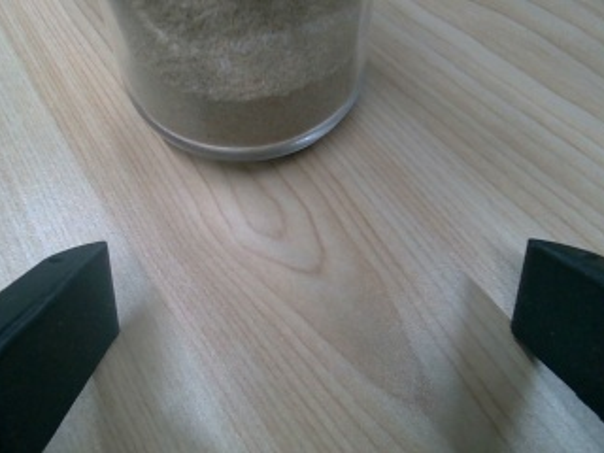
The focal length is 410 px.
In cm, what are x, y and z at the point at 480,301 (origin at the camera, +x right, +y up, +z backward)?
(5.6, -2.4, -13.4)

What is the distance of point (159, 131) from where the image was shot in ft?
0.468

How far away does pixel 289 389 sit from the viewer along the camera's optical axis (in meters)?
0.117

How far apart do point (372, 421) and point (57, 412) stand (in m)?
0.081

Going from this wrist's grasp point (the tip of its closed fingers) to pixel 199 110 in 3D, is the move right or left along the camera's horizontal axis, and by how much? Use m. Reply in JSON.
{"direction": "left", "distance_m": 0.034}

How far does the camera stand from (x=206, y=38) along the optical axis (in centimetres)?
10.7

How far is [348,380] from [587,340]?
6.1 centimetres

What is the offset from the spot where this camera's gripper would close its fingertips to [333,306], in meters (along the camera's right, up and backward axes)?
(0.008, -0.019, -0.016)

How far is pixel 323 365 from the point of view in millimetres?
120

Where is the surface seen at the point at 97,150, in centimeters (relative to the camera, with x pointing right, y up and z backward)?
(-7.7, 2.9, -14.9)

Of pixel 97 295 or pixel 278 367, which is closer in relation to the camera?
pixel 97 295

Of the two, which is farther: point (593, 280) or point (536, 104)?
point (536, 104)

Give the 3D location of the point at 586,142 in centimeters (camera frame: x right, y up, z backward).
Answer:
(11.1, 3.3, -16.7)

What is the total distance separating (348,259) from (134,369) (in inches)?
2.89

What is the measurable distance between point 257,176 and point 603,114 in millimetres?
144

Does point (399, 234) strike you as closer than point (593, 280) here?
No

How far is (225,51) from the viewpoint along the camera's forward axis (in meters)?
0.110

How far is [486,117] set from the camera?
170 millimetres

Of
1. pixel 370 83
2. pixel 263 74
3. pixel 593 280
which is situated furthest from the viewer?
pixel 370 83

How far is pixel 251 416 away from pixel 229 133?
0.284 ft

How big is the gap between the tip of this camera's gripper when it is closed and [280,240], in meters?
0.027

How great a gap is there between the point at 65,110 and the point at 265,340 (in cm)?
12.0

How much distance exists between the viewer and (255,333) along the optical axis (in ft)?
0.404

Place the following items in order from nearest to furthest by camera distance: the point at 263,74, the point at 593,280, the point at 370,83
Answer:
1. the point at 593,280
2. the point at 263,74
3. the point at 370,83

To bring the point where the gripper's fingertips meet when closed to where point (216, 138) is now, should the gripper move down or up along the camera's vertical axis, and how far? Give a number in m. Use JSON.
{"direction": "up", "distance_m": 0.036}

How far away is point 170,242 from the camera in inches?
5.29

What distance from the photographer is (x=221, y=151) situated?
140mm
